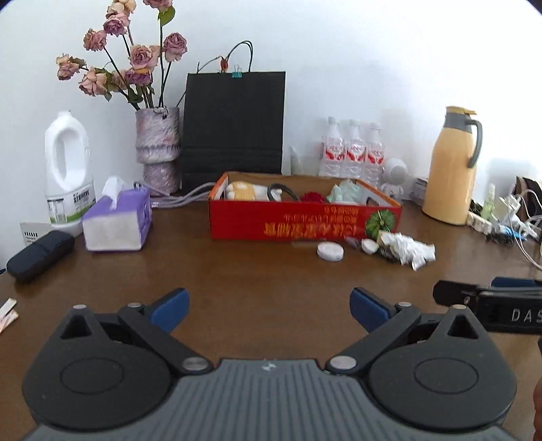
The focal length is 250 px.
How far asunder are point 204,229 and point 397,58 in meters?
0.751

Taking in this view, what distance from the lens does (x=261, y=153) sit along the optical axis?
59.6cm

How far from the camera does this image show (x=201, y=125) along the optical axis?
57.4cm

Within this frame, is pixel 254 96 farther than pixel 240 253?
Yes

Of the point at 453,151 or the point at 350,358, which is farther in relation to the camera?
the point at 453,151

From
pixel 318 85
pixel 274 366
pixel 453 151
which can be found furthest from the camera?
pixel 318 85

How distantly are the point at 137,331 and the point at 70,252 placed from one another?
0.394 metres

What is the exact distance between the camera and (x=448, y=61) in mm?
566

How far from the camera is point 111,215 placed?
1.063 ft

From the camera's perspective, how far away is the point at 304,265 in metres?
0.351

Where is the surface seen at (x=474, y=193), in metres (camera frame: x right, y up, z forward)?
(0.795, 0.132, 0.743)

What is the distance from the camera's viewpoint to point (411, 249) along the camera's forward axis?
0.350m

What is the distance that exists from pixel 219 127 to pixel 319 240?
1.212 ft

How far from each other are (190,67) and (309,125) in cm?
39.2

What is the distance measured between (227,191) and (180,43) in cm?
37.6

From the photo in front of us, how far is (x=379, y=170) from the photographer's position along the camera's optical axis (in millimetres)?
674

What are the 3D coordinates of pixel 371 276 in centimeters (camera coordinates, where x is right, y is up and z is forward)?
(13.9, -6.8, 32.5)

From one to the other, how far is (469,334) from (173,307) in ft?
0.418

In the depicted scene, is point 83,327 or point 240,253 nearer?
point 83,327

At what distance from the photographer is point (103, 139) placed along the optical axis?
66.9 centimetres

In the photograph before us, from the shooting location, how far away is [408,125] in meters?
0.667

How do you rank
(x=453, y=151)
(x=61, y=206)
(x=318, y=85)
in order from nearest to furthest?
1. (x=61, y=206)
2. (x=453, y=151)
3. (x=318, y=85)

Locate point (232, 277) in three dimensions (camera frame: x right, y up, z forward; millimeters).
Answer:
(-48, -64, 315)
